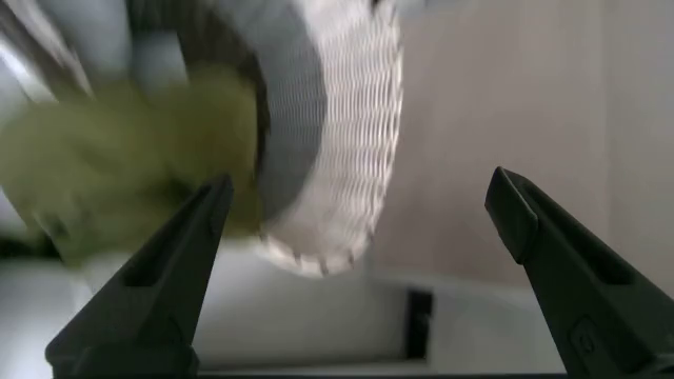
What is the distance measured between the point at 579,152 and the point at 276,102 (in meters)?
0.602

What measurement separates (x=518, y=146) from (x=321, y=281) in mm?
577

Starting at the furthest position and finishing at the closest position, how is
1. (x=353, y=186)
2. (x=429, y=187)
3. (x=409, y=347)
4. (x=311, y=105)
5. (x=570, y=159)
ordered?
1. (x=409, y=347)
2. (x=429, y=187)
3. (x=570, y=159)
4. (x=311, y=105)
5. (x=353, y=186)

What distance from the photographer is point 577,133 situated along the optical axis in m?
0.681

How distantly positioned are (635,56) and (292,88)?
2.176 feet

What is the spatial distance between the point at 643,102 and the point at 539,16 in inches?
12.21

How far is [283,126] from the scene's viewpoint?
1.839 feet

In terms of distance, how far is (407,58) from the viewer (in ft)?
3.309

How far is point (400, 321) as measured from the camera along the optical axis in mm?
1043

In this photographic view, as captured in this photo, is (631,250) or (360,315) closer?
(631,250)

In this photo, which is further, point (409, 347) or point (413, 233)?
point (409, 347)

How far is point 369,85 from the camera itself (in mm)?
415

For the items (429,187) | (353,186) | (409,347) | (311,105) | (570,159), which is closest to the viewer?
(353,186)

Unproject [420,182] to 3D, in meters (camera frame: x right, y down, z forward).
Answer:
(0.231, -0.020, 0.899)

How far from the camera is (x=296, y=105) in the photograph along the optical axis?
0.532m

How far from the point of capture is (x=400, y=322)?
41.04 inches

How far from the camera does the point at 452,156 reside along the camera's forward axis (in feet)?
2.807

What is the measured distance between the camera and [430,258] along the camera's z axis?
0.846 meters

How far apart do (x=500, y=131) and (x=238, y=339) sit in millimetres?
759

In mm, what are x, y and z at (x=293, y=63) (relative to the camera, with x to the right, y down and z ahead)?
(-60, -191, 513)

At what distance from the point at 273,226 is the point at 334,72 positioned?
0.737 ft

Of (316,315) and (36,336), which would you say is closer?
(36,336)

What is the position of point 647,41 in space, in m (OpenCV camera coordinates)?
(0.599, -0.284, 0.636)
